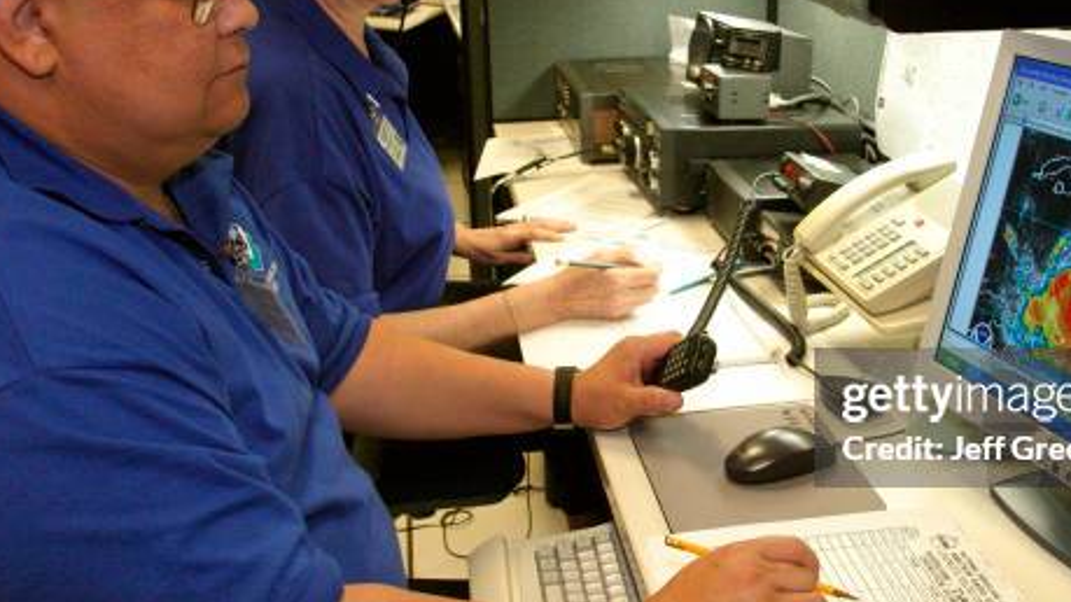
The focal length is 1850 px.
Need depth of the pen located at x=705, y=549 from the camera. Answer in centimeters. Roughly 121.8 cm.
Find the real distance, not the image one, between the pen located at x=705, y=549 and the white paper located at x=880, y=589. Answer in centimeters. My estimate is 12.0 cm.
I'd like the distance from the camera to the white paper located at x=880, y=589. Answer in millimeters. Somewhere near 1178 mm.
